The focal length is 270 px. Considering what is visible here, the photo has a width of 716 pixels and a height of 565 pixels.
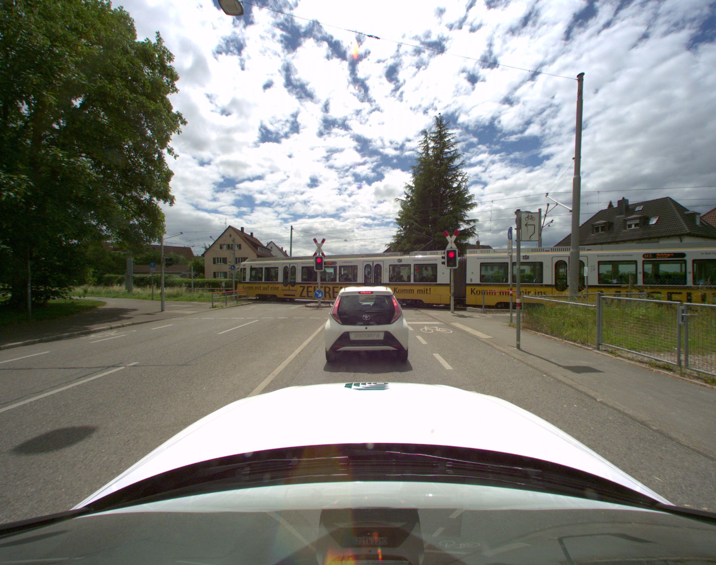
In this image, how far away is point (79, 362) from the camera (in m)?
5.48

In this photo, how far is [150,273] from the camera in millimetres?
45923

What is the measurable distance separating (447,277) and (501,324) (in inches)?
300

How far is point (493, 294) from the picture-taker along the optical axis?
1568 centimetres

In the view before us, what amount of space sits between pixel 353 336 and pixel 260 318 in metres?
8.16

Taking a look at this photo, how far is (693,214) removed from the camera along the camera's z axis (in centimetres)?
2823

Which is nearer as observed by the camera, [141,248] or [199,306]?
[141,248]

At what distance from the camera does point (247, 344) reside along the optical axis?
22.3ft

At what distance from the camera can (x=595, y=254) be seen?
45.1ft

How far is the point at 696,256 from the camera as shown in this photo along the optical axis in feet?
40.3

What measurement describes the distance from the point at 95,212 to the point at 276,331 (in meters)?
9.00

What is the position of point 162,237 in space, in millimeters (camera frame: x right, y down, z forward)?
(-12312, -2598, 16433)

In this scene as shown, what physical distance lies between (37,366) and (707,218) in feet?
199

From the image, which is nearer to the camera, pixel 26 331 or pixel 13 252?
pixel 26 331

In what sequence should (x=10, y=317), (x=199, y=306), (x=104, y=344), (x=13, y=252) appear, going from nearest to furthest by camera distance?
(x=104, y=344)
(x=10, y=317)
(x=13, y=252)
(x=199, y=306)

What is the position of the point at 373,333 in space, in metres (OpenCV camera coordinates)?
(0.19, 1.00, 5.11)

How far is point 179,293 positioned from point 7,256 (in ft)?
43.4

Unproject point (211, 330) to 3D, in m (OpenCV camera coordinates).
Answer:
(-5.02, 1.63, 8.86)

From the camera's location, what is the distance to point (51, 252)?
40.9ft

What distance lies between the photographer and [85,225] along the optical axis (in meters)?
9.56

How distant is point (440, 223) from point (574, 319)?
21.1m

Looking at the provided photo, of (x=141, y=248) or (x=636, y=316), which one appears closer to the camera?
(x=636, y=316)

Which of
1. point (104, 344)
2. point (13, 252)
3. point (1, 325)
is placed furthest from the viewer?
point (13, 252)
